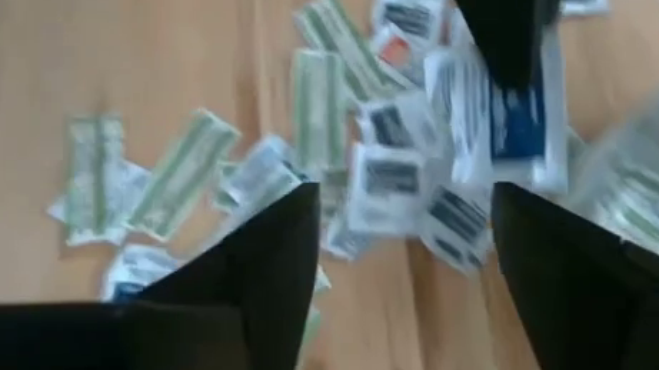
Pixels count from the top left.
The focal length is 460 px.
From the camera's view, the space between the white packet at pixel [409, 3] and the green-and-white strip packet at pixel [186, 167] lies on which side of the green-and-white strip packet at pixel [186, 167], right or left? right
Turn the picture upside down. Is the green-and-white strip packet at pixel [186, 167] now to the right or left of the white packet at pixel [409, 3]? right
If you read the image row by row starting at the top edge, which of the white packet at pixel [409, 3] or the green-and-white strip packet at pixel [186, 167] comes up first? the white packet
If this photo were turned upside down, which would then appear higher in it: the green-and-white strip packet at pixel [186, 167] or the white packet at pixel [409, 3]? the green-and-white strip packet
